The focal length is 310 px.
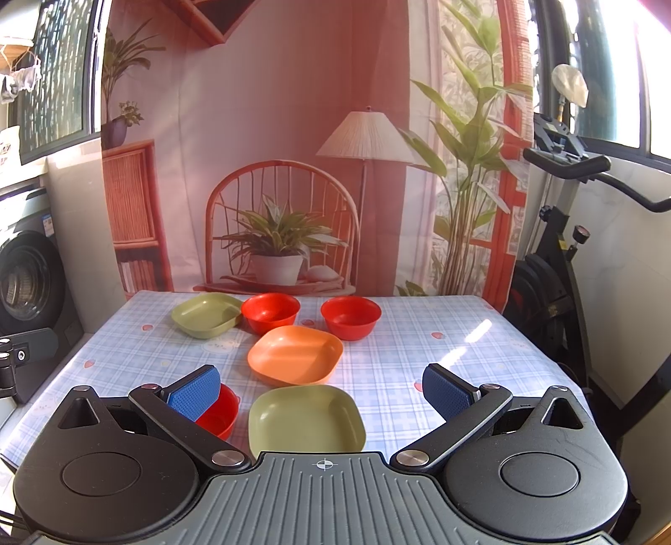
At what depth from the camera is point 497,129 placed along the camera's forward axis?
658 mm

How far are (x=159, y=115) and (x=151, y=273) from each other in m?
0.456

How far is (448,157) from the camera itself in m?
0.705

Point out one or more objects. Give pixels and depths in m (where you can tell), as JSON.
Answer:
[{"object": "table", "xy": [440, 360]}, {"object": "printed backdrop", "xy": [293, 167], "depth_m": 0.721}, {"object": "exercise bike", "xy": [557, 251], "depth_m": 0.740}, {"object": "orange plate", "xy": [295, 354], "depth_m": 0.551}]

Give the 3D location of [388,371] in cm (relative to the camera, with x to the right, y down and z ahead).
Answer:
(11.3, 13.4, 51.3)

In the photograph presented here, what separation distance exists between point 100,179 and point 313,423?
1.320 m

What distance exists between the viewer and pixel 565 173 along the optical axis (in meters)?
0.477

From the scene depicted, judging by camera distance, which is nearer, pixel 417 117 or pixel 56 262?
pixel 417 117

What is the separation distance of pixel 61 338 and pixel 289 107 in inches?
58.79

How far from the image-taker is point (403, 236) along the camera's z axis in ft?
2.666

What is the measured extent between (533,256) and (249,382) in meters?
0.932

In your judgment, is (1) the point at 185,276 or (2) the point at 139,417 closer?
(2) the point at 139,417

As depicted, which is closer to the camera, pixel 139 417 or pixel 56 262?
pixel 139 417

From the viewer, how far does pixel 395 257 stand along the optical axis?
844 millimetres

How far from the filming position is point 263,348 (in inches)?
21.17

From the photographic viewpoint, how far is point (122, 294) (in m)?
1.290

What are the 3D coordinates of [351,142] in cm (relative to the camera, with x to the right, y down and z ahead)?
(7.0, -36.0, 69.0)

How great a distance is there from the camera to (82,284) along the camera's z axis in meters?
1.260
